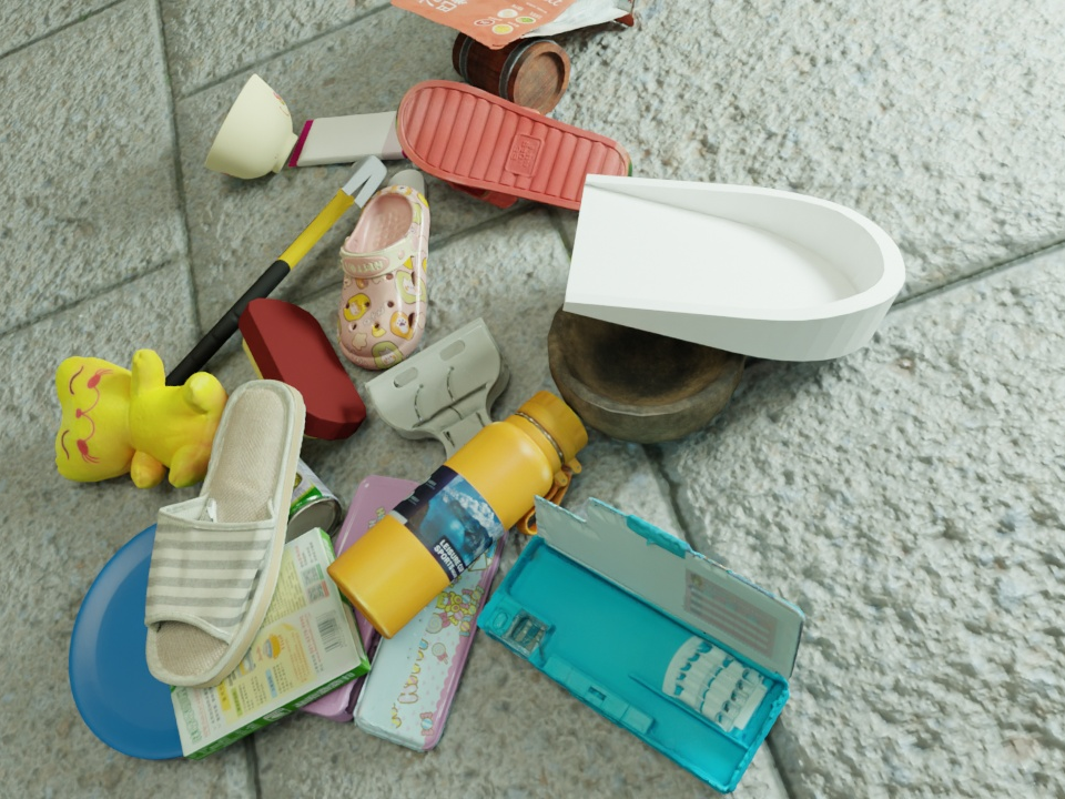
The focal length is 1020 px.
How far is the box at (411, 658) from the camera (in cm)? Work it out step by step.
Edges: (412, 481), (332, 719)
Actual span across the line of sight ≈ 21.1 cm
Span in the image = sqrt((412 - 332)^2 + (719 - 481)^2) = 251 px
Distance = focal length * actual span / span in the image = 1020 * 21.1 / 251 = 85.7 cm
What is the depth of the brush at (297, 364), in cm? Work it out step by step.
Edges: (260, 299), (340, 440)
Actual span across the line of sight ≈ 15.6 cm
Span in the image = sqrt((340 - 260)^2 + (440 - 299)^2) = 162 px
Distance = focal length * actual span / span in the image = 1020 * 15.6 / 162 = 98.2 cm
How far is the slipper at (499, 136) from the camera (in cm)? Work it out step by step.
Edges: (406, 91), (627, 175)
Actual span across the line of sight ≈ 23.8 cm
Span in the image = sqrt((627 - 406)^2 + (175 - 91)^2) = 236 px
Distance = focal length * actual span / span in the image = 1020 * 23.8 / 236 = 102.9 cm
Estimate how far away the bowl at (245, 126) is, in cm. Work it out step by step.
Edges: (263, 79), (215, 171)
Actual span across the line of sight ≈ 11.8 cm
Span in the image = sqrt((263 - 215)^2 + (171 - 79)^2) = 104 px
Distance = focal length * actual span / span in the image = 1020 * 11.8 / 104 = 115.7 cm
